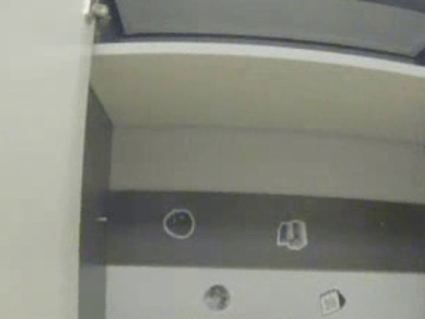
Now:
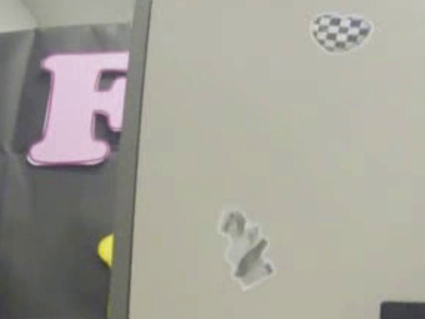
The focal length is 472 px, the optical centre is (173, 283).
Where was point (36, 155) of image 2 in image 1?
out of view
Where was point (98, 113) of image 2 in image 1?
hidden
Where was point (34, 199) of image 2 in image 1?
out of view
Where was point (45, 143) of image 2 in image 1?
out of view
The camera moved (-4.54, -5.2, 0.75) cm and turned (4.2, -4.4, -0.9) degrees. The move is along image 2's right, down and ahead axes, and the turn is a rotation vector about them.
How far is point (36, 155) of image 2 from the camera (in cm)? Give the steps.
Match in image 1: out of view, so can't triangulate
Estimated depth ≈ 103.6 cm
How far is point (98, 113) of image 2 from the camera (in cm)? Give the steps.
Match in image 1: hidden, so can't triangulate
Estimated depth ≈ 103.6 cm
